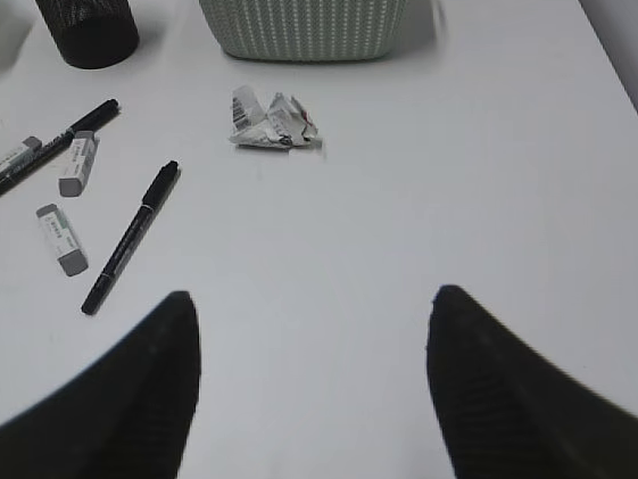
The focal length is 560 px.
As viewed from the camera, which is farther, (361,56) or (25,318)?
(361,56)

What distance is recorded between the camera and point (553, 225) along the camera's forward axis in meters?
0.396

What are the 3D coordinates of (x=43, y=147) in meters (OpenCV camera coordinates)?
(-0.219, -0.073, 0.446)

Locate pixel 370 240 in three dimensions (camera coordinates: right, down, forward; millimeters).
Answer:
(36, 1, 394)

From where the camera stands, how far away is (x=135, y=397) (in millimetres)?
83

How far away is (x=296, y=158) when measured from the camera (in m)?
0.441

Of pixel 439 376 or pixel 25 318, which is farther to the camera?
pixel 25 318

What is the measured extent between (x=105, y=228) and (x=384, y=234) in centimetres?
20.2

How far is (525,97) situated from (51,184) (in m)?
0.392

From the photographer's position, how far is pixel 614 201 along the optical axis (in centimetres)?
40.6

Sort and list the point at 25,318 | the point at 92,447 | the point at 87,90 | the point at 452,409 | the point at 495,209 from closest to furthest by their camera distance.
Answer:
the point at 92,447 < the point at 452,409 < the point at 25,318 < the point at 495,209 < the point at 87,90

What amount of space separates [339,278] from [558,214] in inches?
6.54

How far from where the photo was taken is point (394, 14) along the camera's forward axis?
0.465 metres

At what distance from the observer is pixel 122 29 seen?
19.89 inches

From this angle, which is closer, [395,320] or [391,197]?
[395,320]

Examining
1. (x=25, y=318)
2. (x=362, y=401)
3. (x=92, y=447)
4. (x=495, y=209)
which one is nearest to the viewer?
(x=92, y=447)

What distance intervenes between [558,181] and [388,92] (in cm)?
16.0

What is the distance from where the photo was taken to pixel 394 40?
1.625 feet

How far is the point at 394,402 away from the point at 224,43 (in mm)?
347

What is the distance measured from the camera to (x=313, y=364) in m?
0.344

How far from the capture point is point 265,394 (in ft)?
1.099

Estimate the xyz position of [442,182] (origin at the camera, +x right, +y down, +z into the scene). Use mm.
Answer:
(94, -43, 421)

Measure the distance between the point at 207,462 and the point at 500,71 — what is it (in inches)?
15.54
